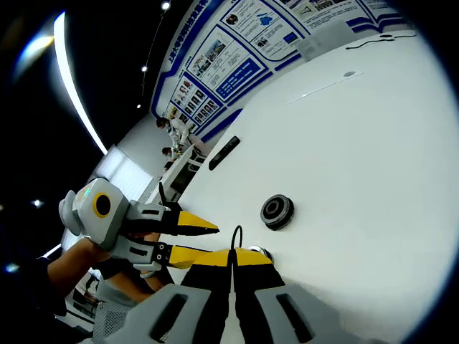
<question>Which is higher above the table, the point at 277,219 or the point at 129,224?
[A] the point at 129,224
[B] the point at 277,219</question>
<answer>[A]</answer>
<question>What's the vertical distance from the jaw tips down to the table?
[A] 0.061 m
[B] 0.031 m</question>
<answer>[A]</answer>
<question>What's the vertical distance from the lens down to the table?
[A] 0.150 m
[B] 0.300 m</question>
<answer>[A]</answer>
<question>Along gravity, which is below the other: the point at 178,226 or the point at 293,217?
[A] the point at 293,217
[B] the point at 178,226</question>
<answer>[A]</answer>
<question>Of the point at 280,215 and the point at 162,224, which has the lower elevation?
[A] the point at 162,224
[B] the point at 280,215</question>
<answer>[B]</answer>
